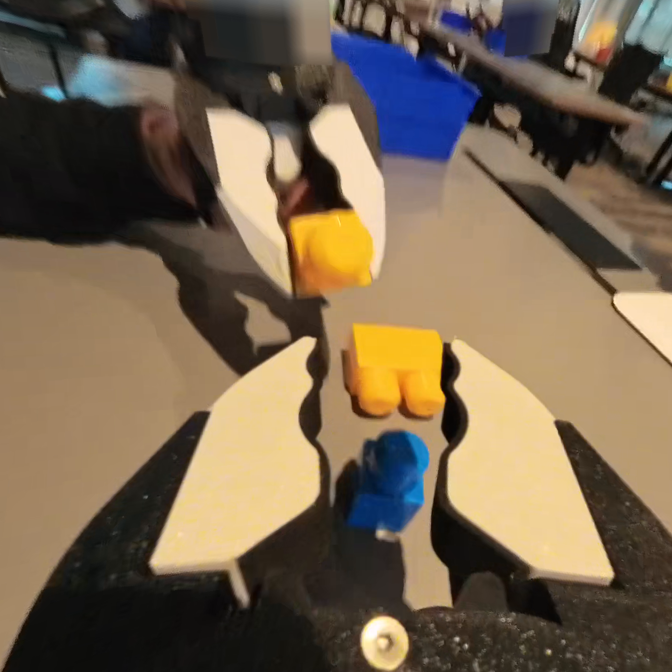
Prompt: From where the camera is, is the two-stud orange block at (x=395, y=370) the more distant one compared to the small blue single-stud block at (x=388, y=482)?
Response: Yes.

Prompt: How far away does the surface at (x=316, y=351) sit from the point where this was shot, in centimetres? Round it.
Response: Roughly 12 centimetres.

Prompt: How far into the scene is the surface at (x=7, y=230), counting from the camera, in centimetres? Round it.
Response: Roughly 33 centimetres.

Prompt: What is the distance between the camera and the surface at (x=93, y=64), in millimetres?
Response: Roughly 659 millimetres.

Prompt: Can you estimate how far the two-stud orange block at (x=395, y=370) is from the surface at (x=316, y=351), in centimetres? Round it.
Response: Roughly 14 centimetres.

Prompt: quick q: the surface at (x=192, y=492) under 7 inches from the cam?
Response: Yes.

